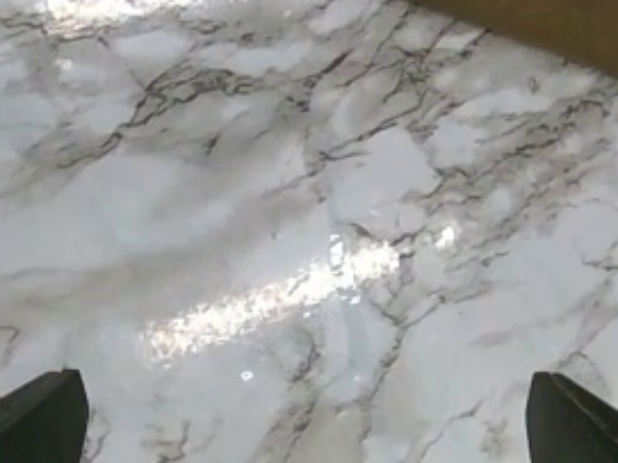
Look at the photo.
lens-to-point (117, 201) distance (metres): 0.279
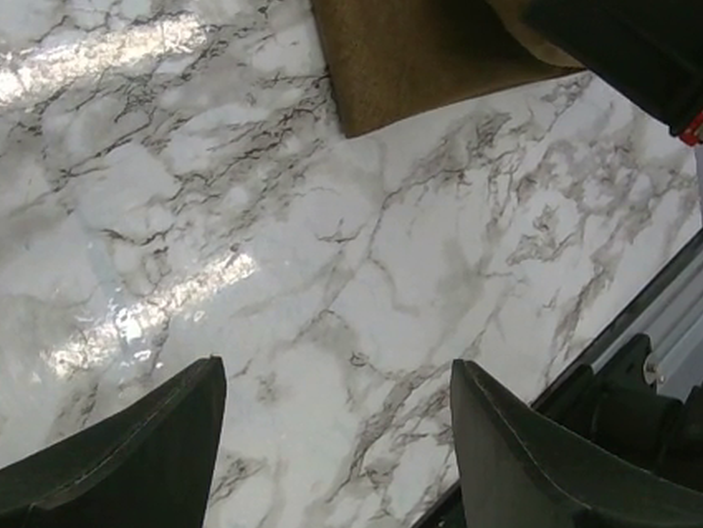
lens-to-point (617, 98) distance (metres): 0.543
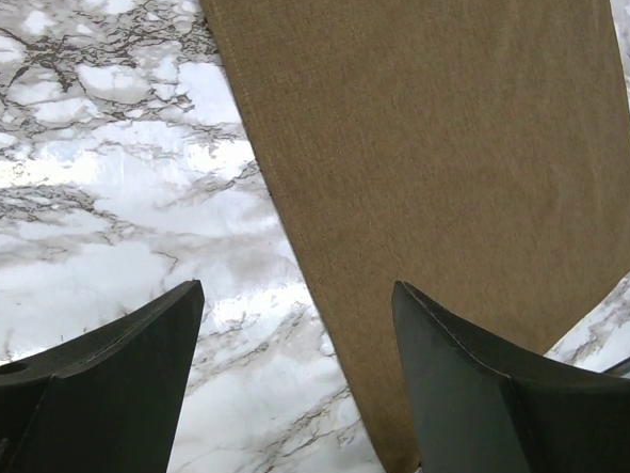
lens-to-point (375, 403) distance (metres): 0.372
